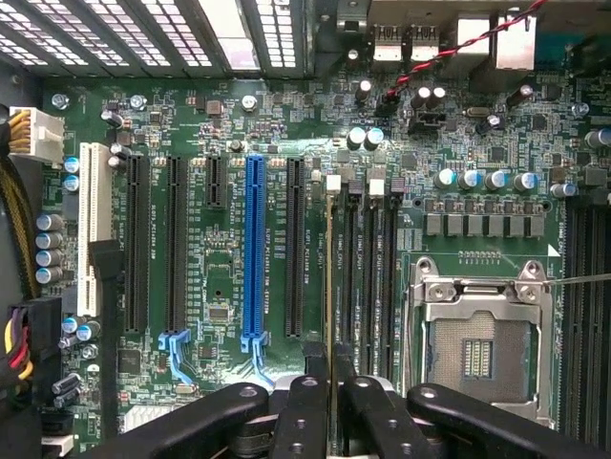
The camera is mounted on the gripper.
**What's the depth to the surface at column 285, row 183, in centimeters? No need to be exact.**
Roughly 19 cm

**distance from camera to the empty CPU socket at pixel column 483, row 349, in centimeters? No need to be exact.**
Roughly 19 cm

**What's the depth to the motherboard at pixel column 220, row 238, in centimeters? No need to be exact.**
Roughly 20 cm

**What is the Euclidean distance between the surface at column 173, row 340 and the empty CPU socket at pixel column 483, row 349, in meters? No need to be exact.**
Roughly 0.16 m

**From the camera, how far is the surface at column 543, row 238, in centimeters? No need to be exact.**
Roughly 19 cm

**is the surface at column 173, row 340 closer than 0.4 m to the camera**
Yes

